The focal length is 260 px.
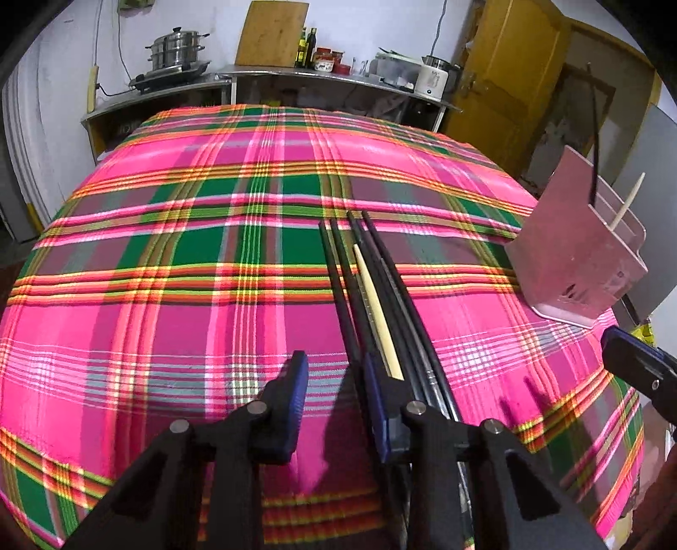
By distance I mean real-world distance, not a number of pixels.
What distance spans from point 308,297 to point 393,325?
0.053 m

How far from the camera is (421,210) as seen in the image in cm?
23.4

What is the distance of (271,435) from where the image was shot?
70mm

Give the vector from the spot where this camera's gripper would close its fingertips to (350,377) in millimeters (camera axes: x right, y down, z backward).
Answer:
(8, 10, 1)

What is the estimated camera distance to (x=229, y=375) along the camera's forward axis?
118mm

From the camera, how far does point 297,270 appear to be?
0.165 meters

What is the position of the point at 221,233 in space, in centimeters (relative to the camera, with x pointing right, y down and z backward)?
(-8.1, -4.1, -17.2)

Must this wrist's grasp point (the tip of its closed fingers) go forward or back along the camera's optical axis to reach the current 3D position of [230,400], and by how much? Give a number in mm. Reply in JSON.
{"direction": "back", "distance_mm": 20}

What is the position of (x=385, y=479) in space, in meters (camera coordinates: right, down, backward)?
(0.024, 0.089, -0.098)

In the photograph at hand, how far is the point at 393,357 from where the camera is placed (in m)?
0.138

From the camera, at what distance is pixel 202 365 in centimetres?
11.7

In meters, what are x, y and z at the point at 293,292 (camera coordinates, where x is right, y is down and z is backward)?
(-0.025, 0.001, -0.155)

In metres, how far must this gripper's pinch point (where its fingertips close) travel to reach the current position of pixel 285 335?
0.029

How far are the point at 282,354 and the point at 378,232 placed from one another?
4.91 inches

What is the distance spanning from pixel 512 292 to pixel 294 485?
222 mm

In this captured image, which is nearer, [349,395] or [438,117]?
[349,395]

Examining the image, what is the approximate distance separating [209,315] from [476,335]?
170 mm

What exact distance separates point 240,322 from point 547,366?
22.9 centimetres

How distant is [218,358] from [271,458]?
0.233ft

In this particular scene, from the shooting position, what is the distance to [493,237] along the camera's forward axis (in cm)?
24.5

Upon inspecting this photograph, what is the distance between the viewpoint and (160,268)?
145 millimetres

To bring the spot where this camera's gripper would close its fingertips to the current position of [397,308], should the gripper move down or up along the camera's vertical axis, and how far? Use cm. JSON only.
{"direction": "up", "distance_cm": 2.4}

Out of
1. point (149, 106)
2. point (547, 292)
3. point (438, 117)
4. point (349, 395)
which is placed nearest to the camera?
point (349, 395)

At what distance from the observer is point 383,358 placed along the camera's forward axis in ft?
0.450

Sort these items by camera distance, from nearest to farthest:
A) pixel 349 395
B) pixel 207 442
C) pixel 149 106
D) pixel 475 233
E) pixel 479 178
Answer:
pixel 207 442, pixel 349 395, pixel 475 233, pixel 479 178, pixel 149 106

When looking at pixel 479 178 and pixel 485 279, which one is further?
pixel 479 178
